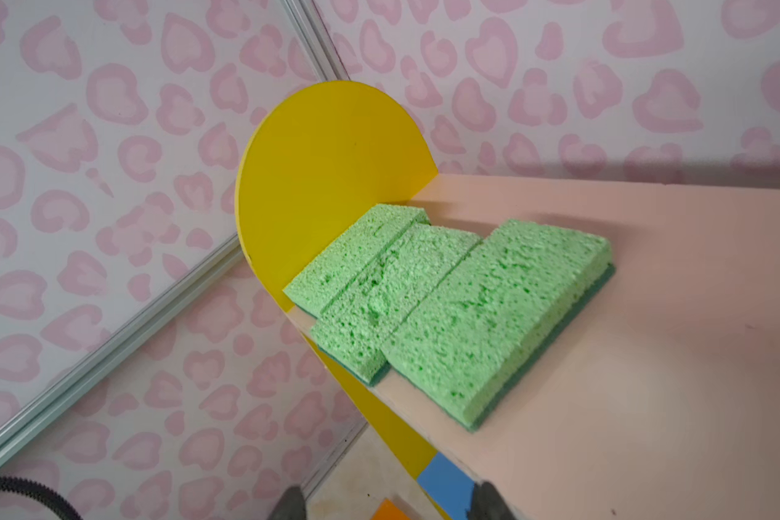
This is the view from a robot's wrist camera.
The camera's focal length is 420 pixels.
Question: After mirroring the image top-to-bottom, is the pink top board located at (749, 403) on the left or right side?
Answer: right

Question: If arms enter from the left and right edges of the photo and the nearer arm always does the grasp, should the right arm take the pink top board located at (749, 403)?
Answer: yes

